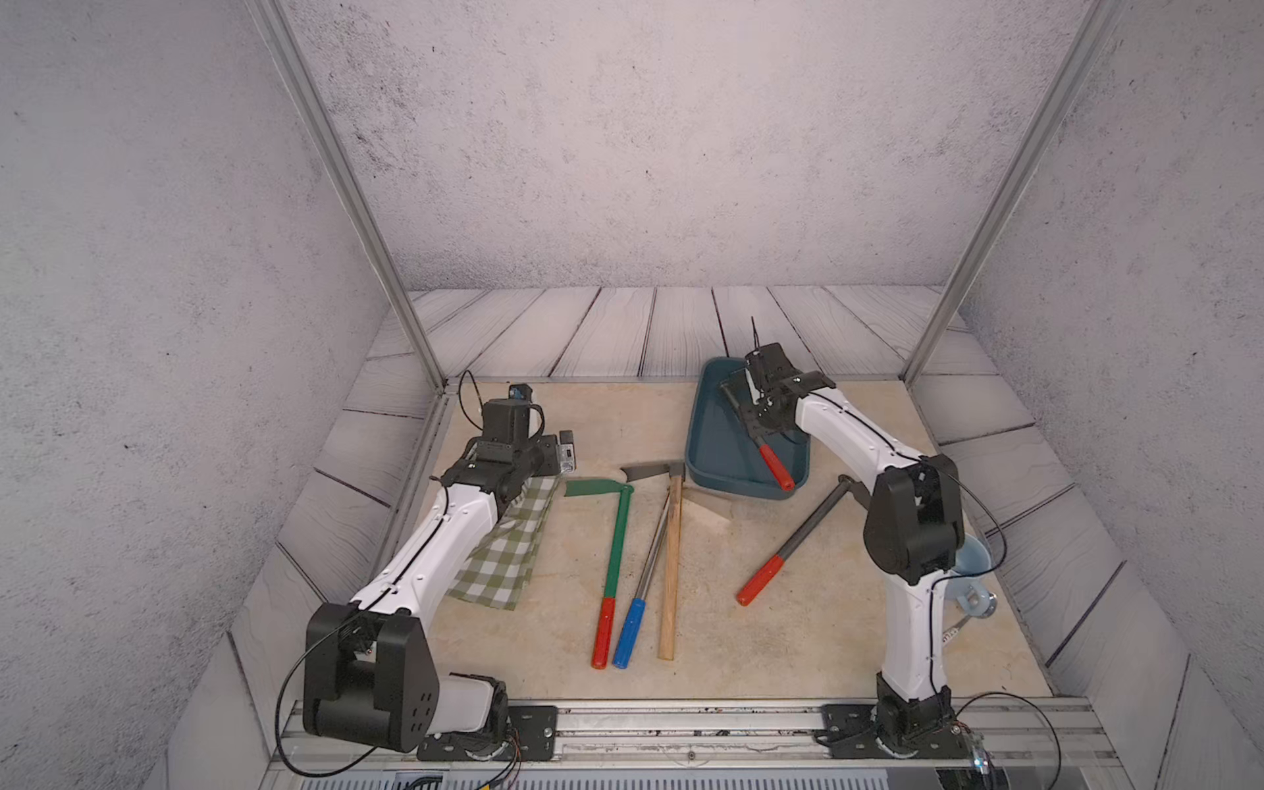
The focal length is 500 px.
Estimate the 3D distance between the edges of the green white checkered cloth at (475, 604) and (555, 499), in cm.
23.6
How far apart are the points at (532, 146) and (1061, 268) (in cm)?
90.7
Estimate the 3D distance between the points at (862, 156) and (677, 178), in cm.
32.6
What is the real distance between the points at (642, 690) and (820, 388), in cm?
54.7
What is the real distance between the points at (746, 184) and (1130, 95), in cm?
53.9
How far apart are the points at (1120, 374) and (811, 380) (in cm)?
44.0
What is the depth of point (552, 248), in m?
1.014
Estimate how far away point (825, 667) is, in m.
0.814
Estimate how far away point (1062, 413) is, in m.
0.819
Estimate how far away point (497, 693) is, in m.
0.667
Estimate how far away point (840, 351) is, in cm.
121.9
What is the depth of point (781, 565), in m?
0.911
